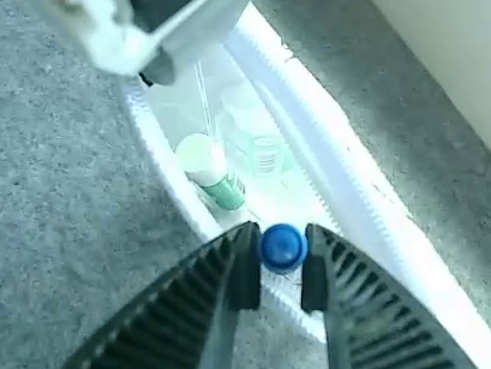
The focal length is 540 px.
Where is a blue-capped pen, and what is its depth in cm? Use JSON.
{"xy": [283, 245], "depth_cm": 12.7}
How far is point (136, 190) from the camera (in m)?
0.32
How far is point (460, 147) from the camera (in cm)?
47.1
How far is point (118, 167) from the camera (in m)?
0.32
